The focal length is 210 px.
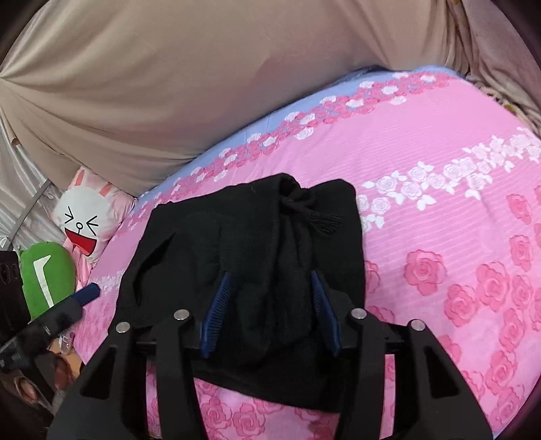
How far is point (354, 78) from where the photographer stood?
396mm

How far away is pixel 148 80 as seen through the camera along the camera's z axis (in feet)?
1.135

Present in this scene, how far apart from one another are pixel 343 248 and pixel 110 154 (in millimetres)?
791

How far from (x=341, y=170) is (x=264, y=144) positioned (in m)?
0.224

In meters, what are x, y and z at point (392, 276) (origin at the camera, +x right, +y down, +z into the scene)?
(0.094, 0.041, 0.137)

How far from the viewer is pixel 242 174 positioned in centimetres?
38.4

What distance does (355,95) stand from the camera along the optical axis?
13.90 inches

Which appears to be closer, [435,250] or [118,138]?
[435,250]

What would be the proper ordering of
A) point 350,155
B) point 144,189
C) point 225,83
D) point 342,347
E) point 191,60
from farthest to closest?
point 144,189
point 225,83
point 191,60
point 350,155
point 342,347

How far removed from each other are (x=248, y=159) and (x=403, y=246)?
343mm

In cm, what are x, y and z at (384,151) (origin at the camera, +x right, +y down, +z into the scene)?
(14.5, -8.9, 22.4)

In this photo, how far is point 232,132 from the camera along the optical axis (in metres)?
0.537

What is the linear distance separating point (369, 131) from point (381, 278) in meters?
0.225

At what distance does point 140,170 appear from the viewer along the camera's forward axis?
649 millimetres

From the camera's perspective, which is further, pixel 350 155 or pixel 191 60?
pixel 191 60

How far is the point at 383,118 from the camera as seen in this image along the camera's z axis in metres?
0.267

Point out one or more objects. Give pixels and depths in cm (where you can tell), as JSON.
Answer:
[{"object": "beige curtain", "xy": [168, 84], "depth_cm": 36.8}, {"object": "pants", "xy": [258, 244]}, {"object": "drawstring", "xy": [315, 217], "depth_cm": 16.6}]

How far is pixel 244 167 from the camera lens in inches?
15.64
